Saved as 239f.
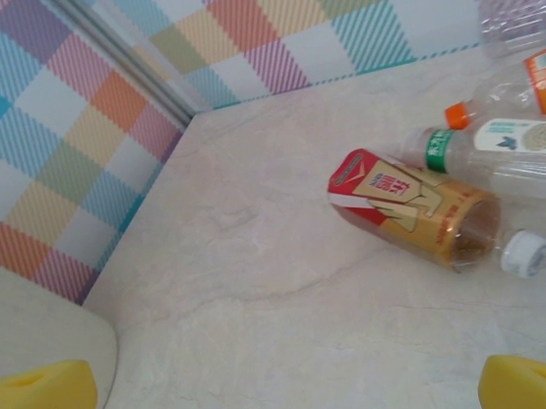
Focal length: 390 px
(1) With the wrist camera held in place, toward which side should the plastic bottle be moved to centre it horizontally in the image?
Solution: left
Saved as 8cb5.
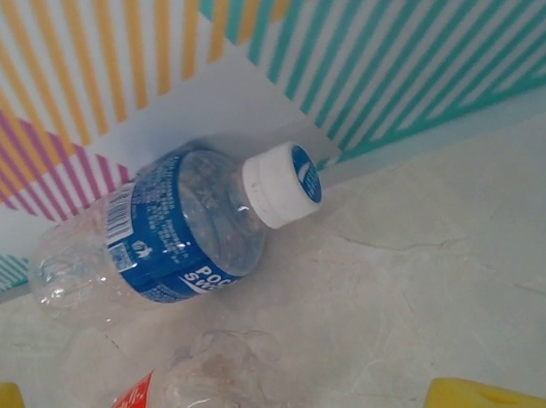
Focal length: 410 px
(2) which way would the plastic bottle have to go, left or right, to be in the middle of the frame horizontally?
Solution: right
